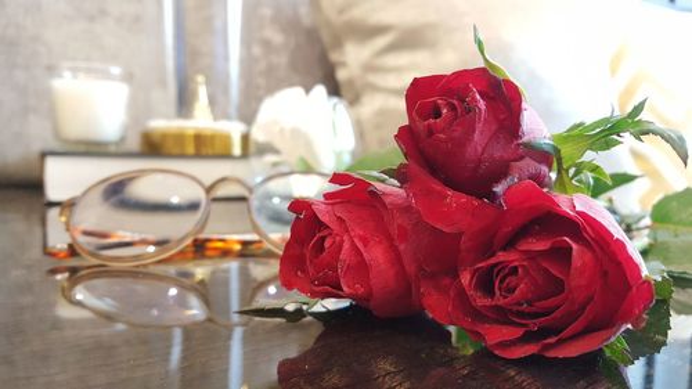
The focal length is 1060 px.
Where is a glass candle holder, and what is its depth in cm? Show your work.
Pixel: (89, 103)
Endpoints: (79, 62), (101, 144)
Span in pixels = √((101 - 79)² + (144 - 62)²) = 85 px
Physical span ≈ 5.3 cm
Distance = focal length · physical span / span in pixels = 1060 · 5.3 / 85 = 66.1 cm
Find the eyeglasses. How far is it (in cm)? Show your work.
Pixel: (175, 213)
Endpoints: (67, 224), (327, 188)
Span in pixels = √((327 - 67)² + (224 - 188)²) = 262 px
Physical span ≈ 11.4 cm
Distance = focal length · physical span / span in pixels = 1060 · 11.4 / 262 = 46.1 cm
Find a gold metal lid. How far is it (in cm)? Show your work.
Pixel: (195, 137)
Endpoints: (141, 137), (248, 139)
Span in pixels = √((248 - 141)² + (139 - 137)²) = 107 px
Physical span ≈ 6.8 cm
Distance = focal length · physical span / span in pixels = 1060 · 6.8 / 107 = 67.4 cm
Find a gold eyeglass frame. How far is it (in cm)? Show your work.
Pixel: (198, 224)
Endpoints: (68, 233), (325, 180)
Span in pixels = √((325 - 68)² + (233 - 180)²) = 262 px
Physical span ≈ 11.0 cm
Distance = focal length · physical span / span in pixels = 1060 · 11.0 / 262 = 44.5 cm
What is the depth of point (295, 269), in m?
0.33
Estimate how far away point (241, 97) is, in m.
0.79
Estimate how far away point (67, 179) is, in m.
0.61
